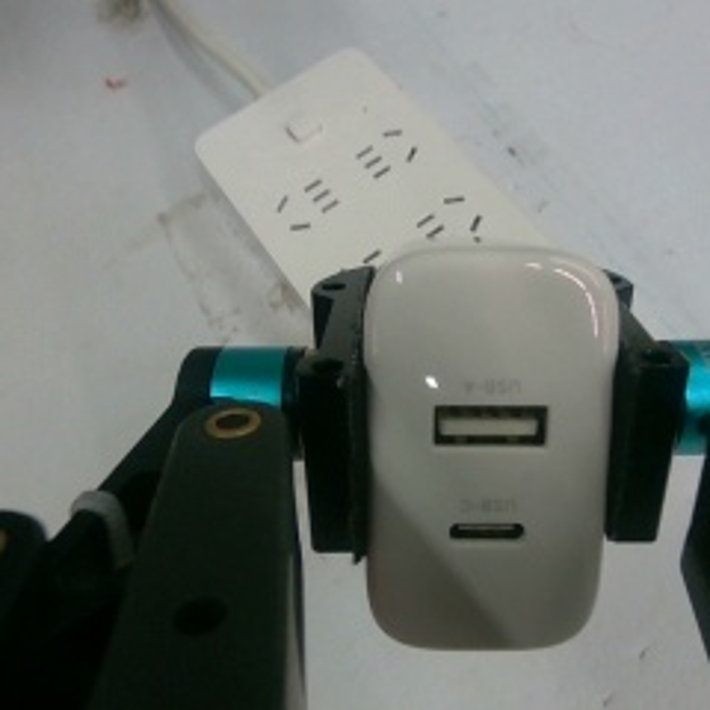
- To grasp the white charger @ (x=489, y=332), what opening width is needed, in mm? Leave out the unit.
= 35
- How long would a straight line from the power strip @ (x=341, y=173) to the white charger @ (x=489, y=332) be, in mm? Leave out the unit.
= 182
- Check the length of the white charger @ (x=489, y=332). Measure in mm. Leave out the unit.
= 62
